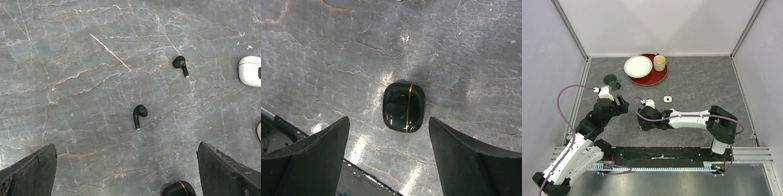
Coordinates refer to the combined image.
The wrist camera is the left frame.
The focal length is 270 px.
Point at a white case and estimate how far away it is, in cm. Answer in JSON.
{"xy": [255, 71], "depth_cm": 39.2}
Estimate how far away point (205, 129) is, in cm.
37.7
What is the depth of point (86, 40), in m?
0.340
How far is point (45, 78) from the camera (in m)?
0.316
